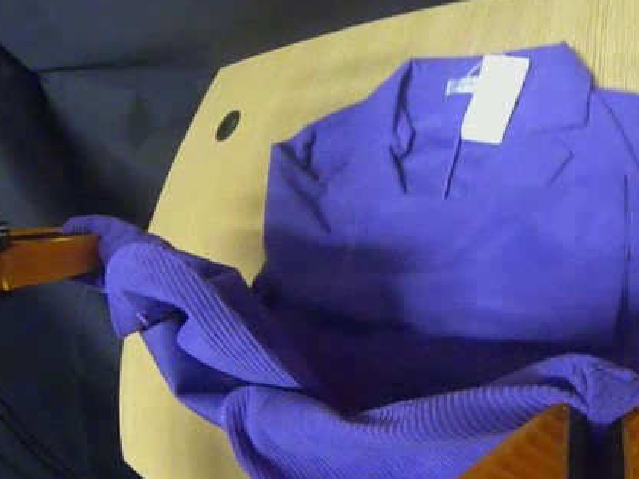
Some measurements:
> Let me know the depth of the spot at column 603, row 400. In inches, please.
4.6 in.
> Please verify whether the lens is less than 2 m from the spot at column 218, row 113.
Yes.
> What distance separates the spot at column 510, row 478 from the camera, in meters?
0.097 m.
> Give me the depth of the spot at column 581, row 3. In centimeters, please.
38.4 cm.
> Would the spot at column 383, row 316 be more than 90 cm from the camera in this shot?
No.
